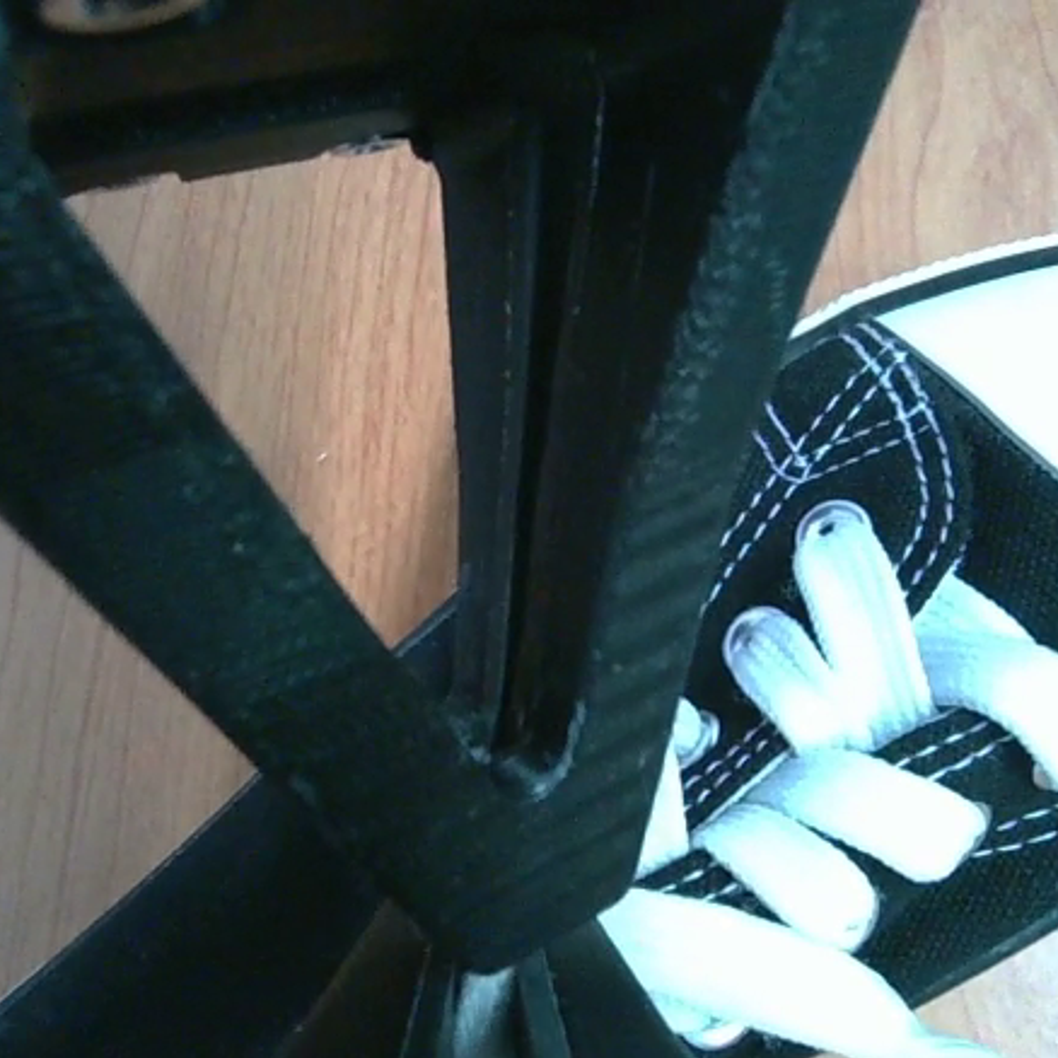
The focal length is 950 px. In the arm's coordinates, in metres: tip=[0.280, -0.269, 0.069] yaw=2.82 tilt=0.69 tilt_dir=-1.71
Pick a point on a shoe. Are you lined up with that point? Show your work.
Shoe: at (969, 711)
Going straight down, the gripper lands at: (488, 925)
Error right in the picture ~ 0.053 m
Error up in the picture ~ 0.022 m
Picture right, in the arm's axes = (cos(yaw), sin(yaw)) = (cos(2.82), sin(2.82)) = (-0.949, 0.316)
Picture up, in the arm's axes = (-sin(yaw), cos(yaw)) = (-0.316, -0.949)
Move = error right * picture right + error up * picture up = 0.053 * (-0.949, 0.316) + 0.022 * (-0.316, -0.949) = (-0.057, -0.004) m
New position = tip + move = (0.280, -0.269) + (-0.057, -0.004) = (0.223, -0.273) m
Length of the move = sqrt((-0.057)**2 + (-0.004)**2) = 0.057 m
Lined up (within 0.02 m)? 0.057 >= 0.02, so no
